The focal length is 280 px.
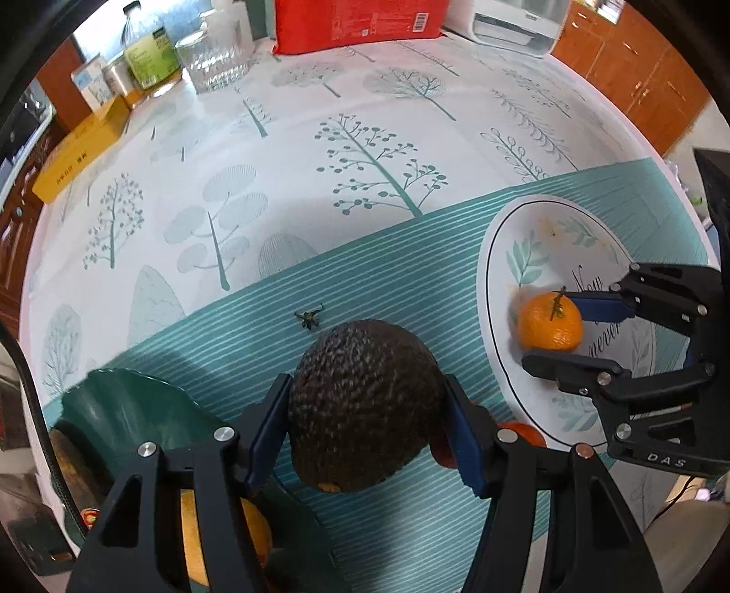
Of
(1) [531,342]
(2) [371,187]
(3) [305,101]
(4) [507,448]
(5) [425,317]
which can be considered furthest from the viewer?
(3) [305,101]

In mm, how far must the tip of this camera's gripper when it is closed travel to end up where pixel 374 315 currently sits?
38

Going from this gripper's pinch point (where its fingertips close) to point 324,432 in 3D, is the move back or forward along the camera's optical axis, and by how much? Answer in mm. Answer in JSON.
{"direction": "back", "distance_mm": 49}

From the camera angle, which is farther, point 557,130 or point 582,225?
point 557,130

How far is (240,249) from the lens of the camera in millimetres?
161

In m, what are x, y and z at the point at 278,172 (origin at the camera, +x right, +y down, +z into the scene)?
(-0.062, -0.099, 0.181)

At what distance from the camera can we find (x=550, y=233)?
0.567 ft

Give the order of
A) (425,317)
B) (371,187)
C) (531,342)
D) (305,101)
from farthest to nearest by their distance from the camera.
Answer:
(305,101) → (371,187) → (425,317) → (531,342)

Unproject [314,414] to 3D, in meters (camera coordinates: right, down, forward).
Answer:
(-0.016, 0.034, 0.085)

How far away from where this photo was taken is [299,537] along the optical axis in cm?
9.8

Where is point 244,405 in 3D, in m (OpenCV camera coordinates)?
(-0.063, 0.051, 0.134)

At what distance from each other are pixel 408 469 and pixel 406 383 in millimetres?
69

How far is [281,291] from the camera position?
0.504 ft

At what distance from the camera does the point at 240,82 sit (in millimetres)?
233

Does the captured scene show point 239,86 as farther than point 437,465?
Yes

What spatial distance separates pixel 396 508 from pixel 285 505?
5.9 centimetres

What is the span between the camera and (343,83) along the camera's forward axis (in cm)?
22.4

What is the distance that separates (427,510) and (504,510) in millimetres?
96

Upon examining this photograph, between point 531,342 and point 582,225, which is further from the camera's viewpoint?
point 582,225

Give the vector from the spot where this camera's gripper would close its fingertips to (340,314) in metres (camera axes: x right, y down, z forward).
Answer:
(-0.012, -0.032, 0.020)

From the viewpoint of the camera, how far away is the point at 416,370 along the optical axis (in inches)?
3.77

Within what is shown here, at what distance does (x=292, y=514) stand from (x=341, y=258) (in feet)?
0.45

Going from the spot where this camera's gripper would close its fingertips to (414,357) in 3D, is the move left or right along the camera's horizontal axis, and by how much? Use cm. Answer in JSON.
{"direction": "right", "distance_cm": 1.8}

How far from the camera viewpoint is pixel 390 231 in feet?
0.55

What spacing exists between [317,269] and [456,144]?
15.9cm

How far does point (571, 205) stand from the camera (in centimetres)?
18.4

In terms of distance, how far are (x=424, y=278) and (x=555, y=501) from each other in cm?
13.1
